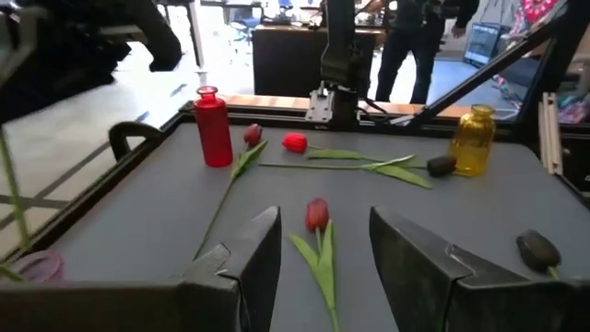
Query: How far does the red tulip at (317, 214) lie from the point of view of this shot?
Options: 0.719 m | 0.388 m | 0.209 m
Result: 0.388 m
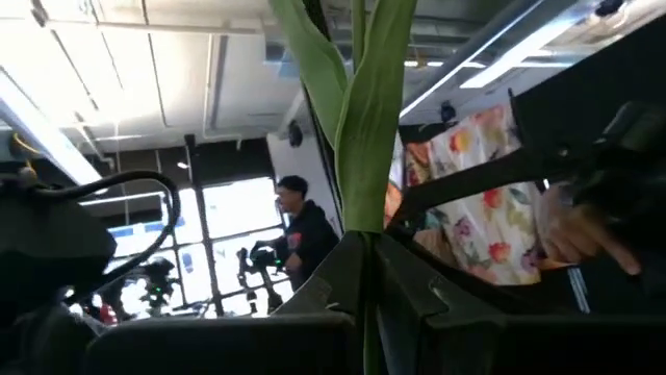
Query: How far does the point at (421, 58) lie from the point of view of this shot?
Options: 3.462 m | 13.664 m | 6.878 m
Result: 3.462 m
